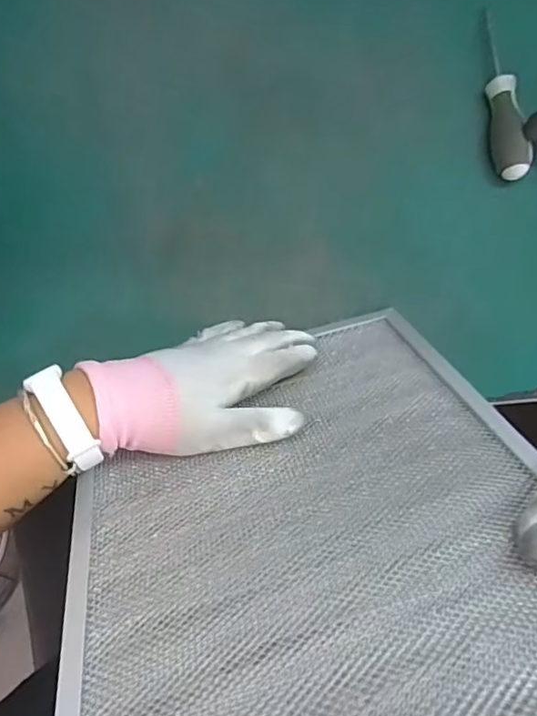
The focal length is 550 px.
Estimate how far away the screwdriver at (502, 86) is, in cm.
46.1
